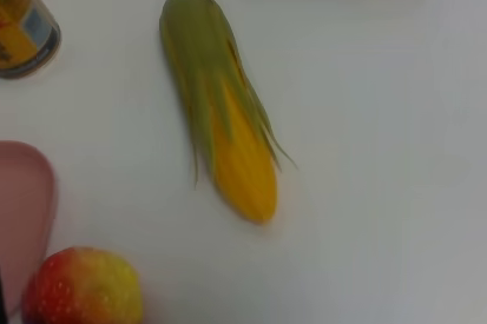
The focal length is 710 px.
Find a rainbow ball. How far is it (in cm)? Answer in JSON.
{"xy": [80, 302], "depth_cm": 36.0}
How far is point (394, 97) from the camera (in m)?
0.439
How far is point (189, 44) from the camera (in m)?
0.441
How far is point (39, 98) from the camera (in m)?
0.500
